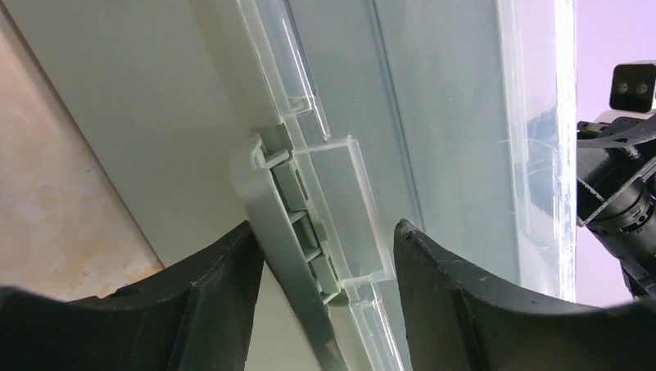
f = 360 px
Q1. Tell me the distance between the camera and pixel (x=156, y=244).
A1. The camera is 193 mm from pixel (x=156, y=244).

Q2. Camera-to-pixel (x=355, y=173) range?
A2. Roughly 141 mm.

Q3. How far into the scene is pixel (x=561, y=286), counting from the camera?
A3. It's about 169 mm away.

Q4. Can you see whether pixel (x=268, y=83) or pixel (x=374, y=162) is farther from the camera?
A4. Pixel (x=374, y=162) is the farther one.

